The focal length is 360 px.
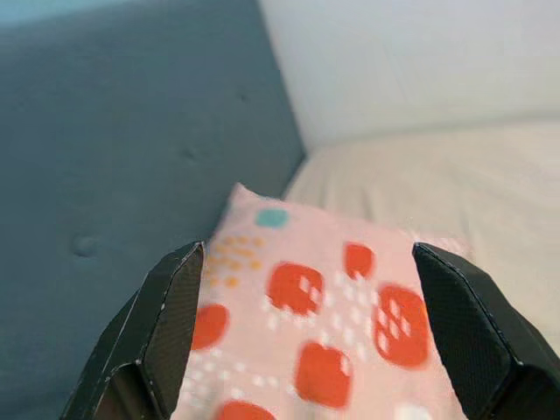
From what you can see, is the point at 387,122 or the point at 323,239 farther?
the point at 387,122

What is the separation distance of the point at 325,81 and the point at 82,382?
85.8cm

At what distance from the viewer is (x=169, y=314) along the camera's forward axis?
0.265ft

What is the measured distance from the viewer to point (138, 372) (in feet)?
0.22

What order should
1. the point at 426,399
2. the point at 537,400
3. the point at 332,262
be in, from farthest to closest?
1. the point at 332,262
2. the point at 426,399
3. the point at 537,400

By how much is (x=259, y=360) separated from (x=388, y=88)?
27.33 inches

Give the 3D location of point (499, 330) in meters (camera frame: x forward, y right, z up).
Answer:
(0.071, 0.044, -0.025)

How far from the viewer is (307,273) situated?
425mm

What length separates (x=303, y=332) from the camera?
362 millimetres

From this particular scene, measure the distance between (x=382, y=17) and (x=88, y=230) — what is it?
735 mm

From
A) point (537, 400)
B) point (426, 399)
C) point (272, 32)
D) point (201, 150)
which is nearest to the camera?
point (537, 400)

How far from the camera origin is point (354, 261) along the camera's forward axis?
0.44 meters

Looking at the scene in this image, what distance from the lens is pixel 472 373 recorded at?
7.9cm

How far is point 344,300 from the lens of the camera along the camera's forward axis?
39.4 centimetres

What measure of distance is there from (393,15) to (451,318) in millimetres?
850

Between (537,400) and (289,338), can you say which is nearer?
(537,400)

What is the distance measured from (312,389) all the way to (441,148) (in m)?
0.71

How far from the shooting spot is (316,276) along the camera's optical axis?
0.42 metres

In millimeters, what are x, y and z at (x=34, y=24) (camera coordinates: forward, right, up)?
(375, -259, 190)

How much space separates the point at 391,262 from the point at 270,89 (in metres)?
0.57

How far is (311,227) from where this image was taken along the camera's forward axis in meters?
0.50

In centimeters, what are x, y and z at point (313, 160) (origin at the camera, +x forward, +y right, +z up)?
(95.3, 9.0, 11.8)

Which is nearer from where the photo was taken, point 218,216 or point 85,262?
point 85,262
